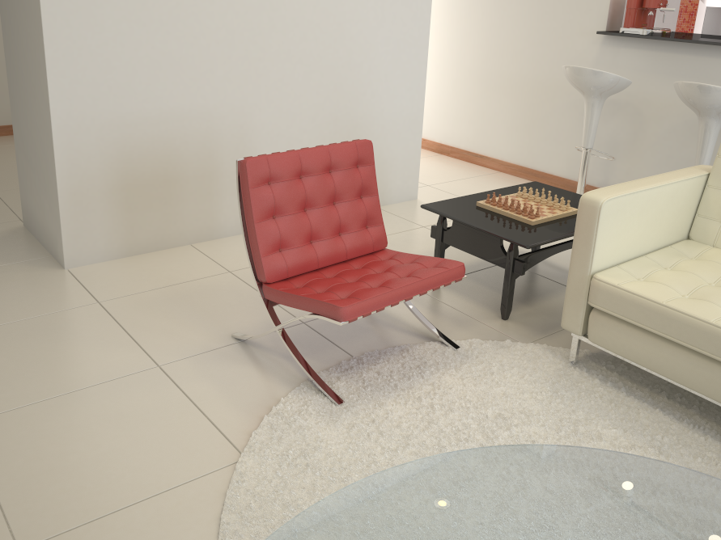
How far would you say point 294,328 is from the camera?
10.6ft

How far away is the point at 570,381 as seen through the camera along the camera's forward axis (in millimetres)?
2914

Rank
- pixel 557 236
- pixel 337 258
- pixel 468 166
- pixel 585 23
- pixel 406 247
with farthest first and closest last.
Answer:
pixel 468 166 → pixel 585 23 → pixel 406 247 → pixel 557 236 → pixel 337 258

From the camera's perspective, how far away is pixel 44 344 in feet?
9.80

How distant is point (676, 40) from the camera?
450 centimetres

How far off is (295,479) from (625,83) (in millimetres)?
3511

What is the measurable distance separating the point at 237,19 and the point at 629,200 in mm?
2279

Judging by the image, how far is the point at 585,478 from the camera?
174cm

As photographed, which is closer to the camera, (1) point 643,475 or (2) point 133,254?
(1) point 643,475

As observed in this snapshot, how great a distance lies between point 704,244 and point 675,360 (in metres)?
0.80

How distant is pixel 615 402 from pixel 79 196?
2695mm

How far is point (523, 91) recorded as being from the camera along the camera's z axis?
565cm

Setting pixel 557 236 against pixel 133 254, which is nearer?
pixel 557 236

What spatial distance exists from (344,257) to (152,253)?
1396mm

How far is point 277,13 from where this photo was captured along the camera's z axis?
13.0 feet

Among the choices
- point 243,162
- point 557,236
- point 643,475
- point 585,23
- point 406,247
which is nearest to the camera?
point 643,475

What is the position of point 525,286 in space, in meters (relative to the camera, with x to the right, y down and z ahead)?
(0.86, 0.08, 3.79)

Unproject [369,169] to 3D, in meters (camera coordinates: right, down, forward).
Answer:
(0.04, -0.45, 3.21)

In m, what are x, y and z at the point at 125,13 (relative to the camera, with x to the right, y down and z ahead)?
(-1.17, -1.27, 3.45)

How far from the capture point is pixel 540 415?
2674mm

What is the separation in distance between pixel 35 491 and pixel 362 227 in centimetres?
164

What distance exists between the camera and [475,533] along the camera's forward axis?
1.55 m

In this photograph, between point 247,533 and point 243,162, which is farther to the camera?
point 243,162
